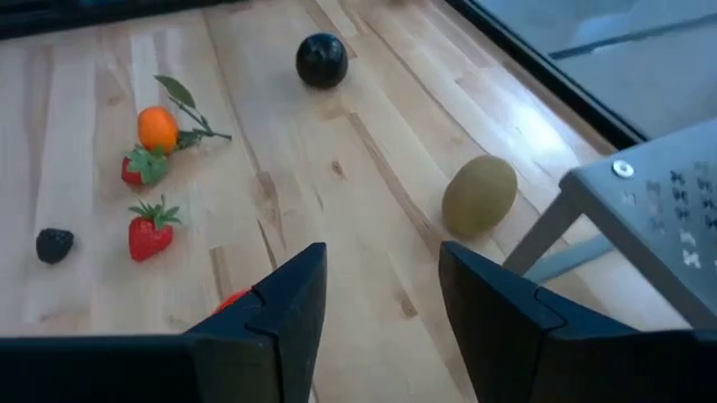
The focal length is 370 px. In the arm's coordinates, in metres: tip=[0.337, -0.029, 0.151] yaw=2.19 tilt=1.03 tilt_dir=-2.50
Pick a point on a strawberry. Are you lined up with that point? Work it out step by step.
Strawberry: at (150, 230)
Where the gripper would land if lowered straight down: (381, 383)
Offset right in the picture ≈ -0.171 m
Offset up in the picture ≈ 0.097 m
Picture right, in the arm's axes = (cos(yaw), sin(yaw)) = (cos(2.19), sin(2.19)) = (-0.580, 0.814)
Picture up, in the arm's axes = (-sin(yaw), cos(yaw)) = (-0.814, -0.580)
Move = offset right × picture right + offset up × picture up = -0.171 × (-0.580, 0.814) + 0.097 × (-0.814, -0.580) = (0.020, -0.195) m
Goal = tip + move = (0.337, -0.029) + (0.020, -0.195) = (0.357, -0.224) m
Distance to move = √(0.020² + (-0.195)²) = 0.196 m
Lined up (within 0.02 m)? 0.196 ≥ 0.02, so no
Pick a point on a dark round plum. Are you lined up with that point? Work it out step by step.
Dark round plum: at (322, 59)
Where the gripper would land if lowered straight down: (381, 383)
Offset right in the picture ≈ -0.053 m
Offset up in the picture ≈ 0.306 m
Picture right, in the arm's axes = (cos(yaw), sin(yaw)) = (cos(2.19), sin(2.19)) = (-0.580, 0.814)
Picture up, in the arm's axes = (-sin(yaw), cos(yaw)) = (-0.814, -0.580)
Move = offset right × picture right + offset up × picture up = -0.053 × (-0.580, 0.814) + 0.306 × (-0.814, -0.580) = (-0.218, -0.221) m
Goal = tip + move = (0.337, -0.029) + (-0.218, -0.221) = (0.119, -0.250) m
Distance to move = √((-0.218)² + (-0.221)²) = 0.310 m
Lined up (within 0.02 m)? 0.310 ≥ 0.02, so no
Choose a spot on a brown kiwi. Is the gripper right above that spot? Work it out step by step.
Brown kiwi: at (478, 196)
Where the gripper would land if lowered straight down: (381, 383)
Offset right in the picture ≈ 0.078 m
Offset up in the picture ≈ 0.123 m
Picture right, in the arm's axes = (cos(yaw), sin(yaw)) = (cos(2.19), sin(2.19)) = (-0.580, 0.814)
Picture up, in the arm's axes = (-sin(yaw), cos(yaw)) = (-0.814, -0.580)
Move = offset right × picture right + offset up × picture up = 0.078 × (-0.580, 0.814) + 0.123 × (-0.814, -0.580) = (-0.145, -0.008) m
Goal = tip + move = (0.337, -0.029) + (-0.145, -0.008) = (0.192, -0.037) m
Distance to move = √((-0.145)² + (-0.008)²) = 0.145 m
Lined up (within 0.02 m)? 0.145 ≥ 0.02, so no
